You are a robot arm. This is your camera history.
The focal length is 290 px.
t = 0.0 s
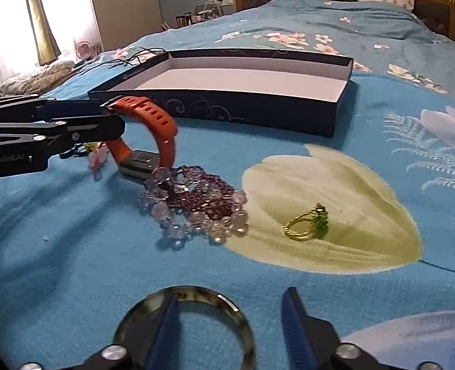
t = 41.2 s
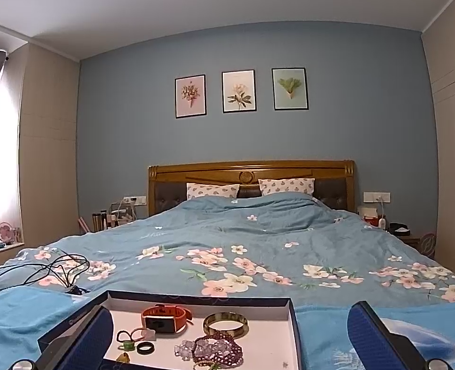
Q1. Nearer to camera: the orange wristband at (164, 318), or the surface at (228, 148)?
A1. the orange wristband at (164, 318)

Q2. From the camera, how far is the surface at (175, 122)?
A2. 262.8 cm

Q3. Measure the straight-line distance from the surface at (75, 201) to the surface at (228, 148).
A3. 172.3 cm

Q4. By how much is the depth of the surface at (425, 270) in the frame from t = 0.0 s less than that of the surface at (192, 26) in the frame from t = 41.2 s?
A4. 238.4 cm

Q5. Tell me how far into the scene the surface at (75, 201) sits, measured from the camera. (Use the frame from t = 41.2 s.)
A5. 280.9 cm

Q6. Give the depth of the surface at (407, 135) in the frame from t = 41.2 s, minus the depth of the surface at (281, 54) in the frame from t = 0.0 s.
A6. 182.6 cm

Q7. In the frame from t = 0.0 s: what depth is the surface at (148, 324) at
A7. 8.6 cm

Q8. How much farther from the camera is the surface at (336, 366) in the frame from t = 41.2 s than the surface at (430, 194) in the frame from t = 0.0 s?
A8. 8.7 cm

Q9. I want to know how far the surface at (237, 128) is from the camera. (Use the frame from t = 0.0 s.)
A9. 25.8 cm

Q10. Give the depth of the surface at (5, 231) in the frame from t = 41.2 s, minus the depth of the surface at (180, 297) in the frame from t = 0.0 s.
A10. 188.7 cm

